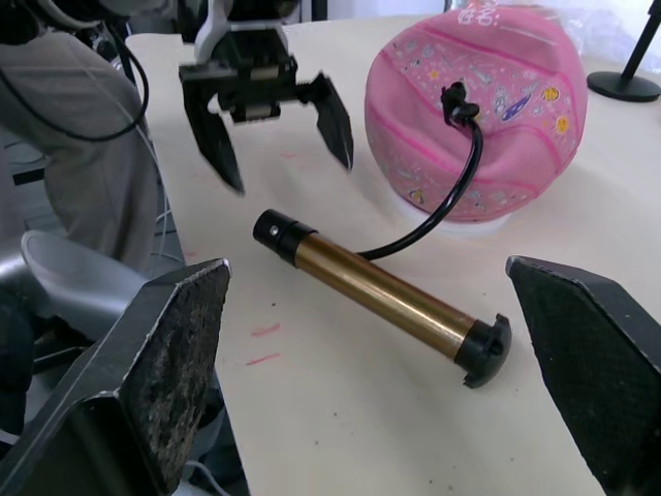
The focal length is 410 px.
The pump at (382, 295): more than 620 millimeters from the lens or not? No
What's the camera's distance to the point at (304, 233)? Around 29.2 centimeters
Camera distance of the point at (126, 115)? Around 74.5 centimeters
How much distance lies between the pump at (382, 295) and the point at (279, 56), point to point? Around 16.2 centimeters
